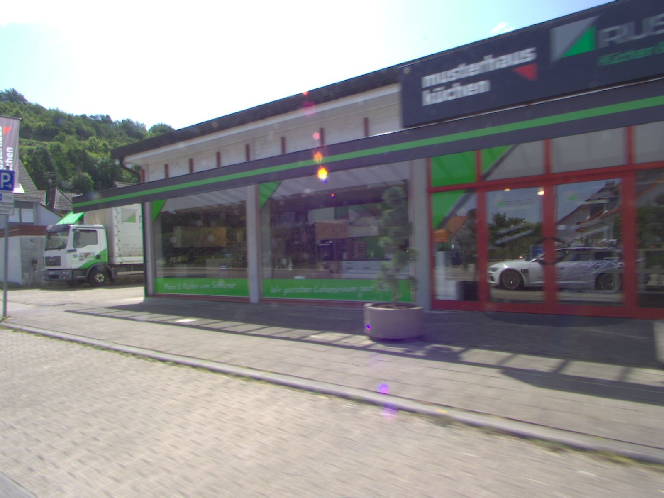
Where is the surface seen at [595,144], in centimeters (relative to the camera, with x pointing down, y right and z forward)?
(-157, 412, 626)

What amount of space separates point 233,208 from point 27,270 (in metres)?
11.6

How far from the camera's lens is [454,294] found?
7.69 m

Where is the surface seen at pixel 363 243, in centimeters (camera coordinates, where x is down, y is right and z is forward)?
(-15, 89, 1126)

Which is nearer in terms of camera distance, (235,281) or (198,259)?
(235,281)

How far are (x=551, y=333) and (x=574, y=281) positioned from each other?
19.2 ft

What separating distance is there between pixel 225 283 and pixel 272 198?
2.53 metres

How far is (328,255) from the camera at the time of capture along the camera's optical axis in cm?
1159

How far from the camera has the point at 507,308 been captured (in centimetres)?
701

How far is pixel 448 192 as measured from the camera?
7.57m

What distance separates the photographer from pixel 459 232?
37.5ft

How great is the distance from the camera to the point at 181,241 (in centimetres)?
1314

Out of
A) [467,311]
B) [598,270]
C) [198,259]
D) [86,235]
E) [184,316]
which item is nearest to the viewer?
[467,311]

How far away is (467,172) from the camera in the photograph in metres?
7.34

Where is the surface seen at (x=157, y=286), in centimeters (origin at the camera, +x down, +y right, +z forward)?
(113, -540, 1280)

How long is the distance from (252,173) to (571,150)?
5.41 metres

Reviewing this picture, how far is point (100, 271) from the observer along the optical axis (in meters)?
17.6

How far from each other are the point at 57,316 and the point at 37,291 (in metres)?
7.83

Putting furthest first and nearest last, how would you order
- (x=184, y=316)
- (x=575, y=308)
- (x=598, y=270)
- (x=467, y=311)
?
(x=598, y=270) > (x=184, y=316) > (x=467, y=311) > (x=575, y=308)

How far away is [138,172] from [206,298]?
15.1 feet

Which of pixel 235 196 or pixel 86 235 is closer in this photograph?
pixel 235 196

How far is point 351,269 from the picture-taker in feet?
35.2
